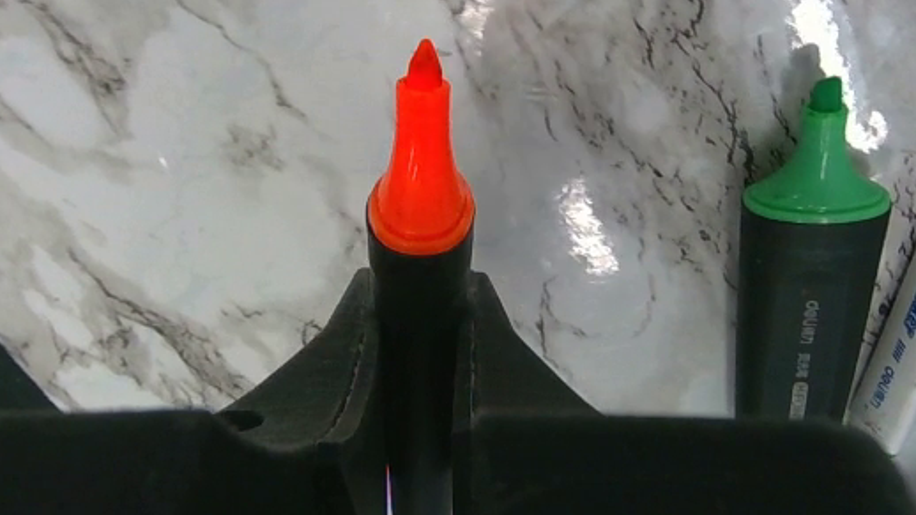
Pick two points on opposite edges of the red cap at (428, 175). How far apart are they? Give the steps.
True size ≈ 2.5 cm
Endpoints: (410, 254), (449, 89)
Apparent size = √((449 - 410)² + (254 - 89)²) = 170 px
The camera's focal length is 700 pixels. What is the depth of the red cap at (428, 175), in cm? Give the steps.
Depth = focal length · true size / apparent size = 700 · 2.5 / 170 = 10.3 cm
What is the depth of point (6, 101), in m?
0.19
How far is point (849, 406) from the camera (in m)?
0.17
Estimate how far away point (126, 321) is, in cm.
22.1
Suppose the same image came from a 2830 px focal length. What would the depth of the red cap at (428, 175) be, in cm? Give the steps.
Depth = focal length · true size / apparent size = 2830 · 2.5 / 170 = 41.6 cm
